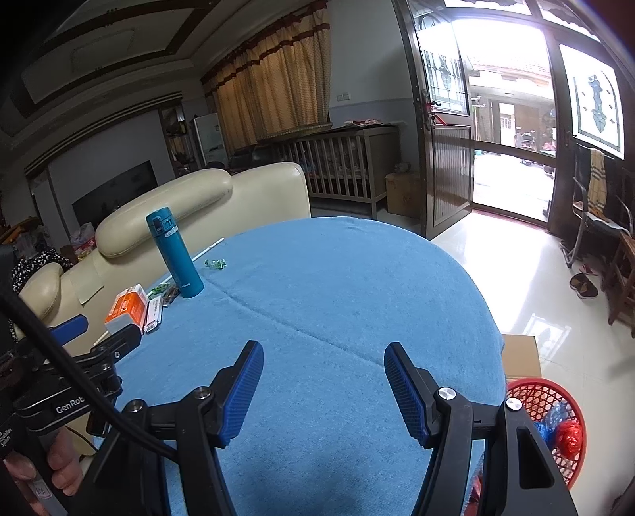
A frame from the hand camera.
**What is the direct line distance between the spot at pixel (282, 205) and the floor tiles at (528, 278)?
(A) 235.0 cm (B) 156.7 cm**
B

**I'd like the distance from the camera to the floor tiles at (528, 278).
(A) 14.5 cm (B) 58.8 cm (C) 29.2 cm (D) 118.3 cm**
D

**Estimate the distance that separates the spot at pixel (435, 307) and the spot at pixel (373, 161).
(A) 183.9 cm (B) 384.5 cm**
A

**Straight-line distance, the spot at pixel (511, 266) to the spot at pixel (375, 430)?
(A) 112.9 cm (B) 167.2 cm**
B

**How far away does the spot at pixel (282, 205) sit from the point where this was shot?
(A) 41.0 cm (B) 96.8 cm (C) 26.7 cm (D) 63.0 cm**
B

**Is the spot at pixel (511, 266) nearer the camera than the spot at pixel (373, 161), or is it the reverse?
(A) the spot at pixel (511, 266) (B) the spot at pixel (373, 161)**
A

